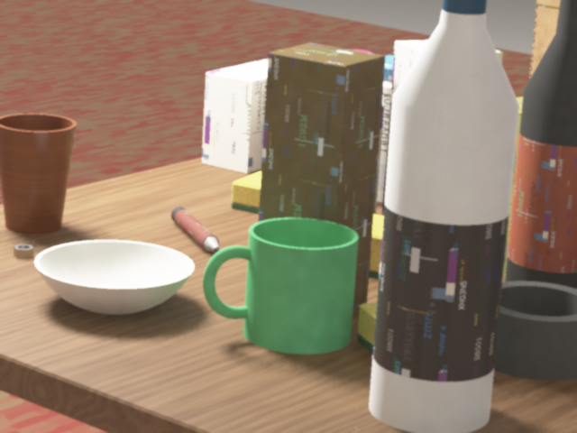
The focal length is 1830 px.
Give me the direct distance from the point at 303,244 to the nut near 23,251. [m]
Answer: approx. 0.28 m
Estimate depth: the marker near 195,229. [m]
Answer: approx. 1.71 m
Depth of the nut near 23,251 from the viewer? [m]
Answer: approx. 1.63 m
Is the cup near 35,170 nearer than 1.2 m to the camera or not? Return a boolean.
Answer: false
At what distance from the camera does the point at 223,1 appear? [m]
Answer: approx. 7.61 m
